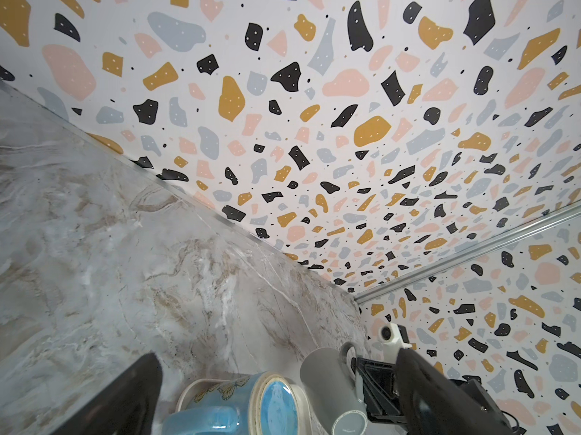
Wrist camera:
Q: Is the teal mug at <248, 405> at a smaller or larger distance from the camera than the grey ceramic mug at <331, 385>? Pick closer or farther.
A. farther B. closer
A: B.
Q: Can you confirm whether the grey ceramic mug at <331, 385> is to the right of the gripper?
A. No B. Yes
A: B.
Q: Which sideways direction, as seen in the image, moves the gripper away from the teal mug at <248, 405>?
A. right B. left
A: A.
